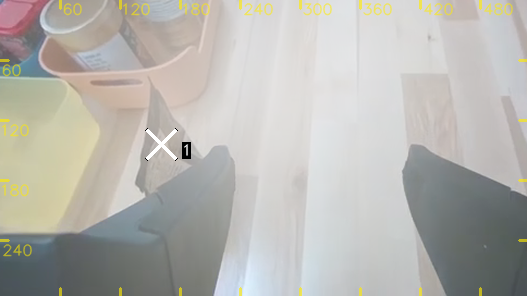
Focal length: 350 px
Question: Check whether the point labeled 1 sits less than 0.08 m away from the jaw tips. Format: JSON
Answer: {"result": false}

